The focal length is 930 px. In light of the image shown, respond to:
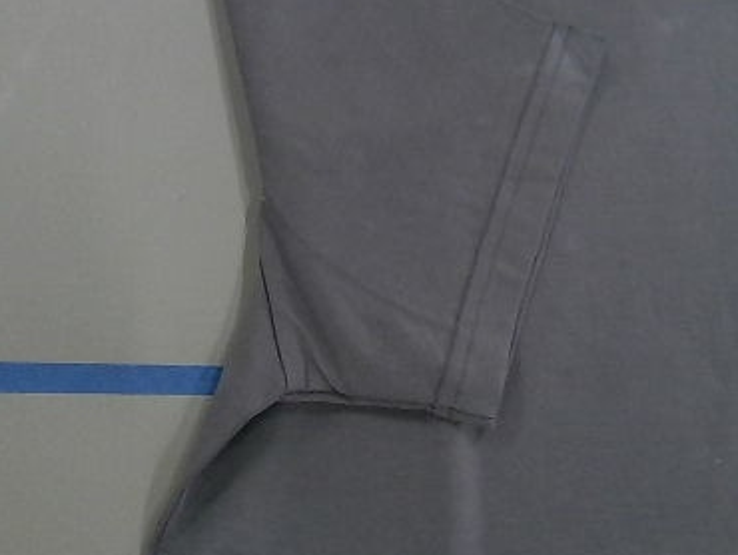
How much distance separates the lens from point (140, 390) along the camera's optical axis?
1.032 feet

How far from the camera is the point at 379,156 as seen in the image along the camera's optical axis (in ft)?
1.16

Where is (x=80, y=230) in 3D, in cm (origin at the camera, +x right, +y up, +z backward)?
(-10.1, 1.6, -32.3)

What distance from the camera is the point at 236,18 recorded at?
35.5 cm

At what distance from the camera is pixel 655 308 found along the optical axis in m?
0.36

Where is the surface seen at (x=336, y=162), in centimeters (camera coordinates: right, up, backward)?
(-1.2, 4.3, -34.9)

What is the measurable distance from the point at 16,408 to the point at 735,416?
0.851ft

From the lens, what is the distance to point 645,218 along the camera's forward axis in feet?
1.21

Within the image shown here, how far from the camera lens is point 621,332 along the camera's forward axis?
35.5 cm

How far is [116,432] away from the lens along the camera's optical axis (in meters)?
0.31

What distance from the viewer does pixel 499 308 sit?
34.7 cm

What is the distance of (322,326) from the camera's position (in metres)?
0.33

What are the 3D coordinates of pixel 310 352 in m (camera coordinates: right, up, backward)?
(-0.021, -0.026, -0.327)

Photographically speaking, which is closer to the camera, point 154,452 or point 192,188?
point 154,452

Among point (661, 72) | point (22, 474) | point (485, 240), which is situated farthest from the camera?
point (661, 72)

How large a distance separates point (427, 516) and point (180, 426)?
9.0 centimetres

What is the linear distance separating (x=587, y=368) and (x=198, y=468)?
14.6 centimetres

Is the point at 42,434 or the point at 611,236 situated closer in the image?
the point at 42,434

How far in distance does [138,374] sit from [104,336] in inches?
0.69

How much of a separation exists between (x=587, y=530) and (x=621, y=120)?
16.2 cm

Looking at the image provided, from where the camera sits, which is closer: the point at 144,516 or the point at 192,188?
the point at 144,516

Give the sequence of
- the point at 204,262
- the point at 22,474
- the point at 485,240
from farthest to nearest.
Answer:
the point at 485,240
the point at 204,262
the point at 22,474

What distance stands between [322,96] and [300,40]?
0.03 meters
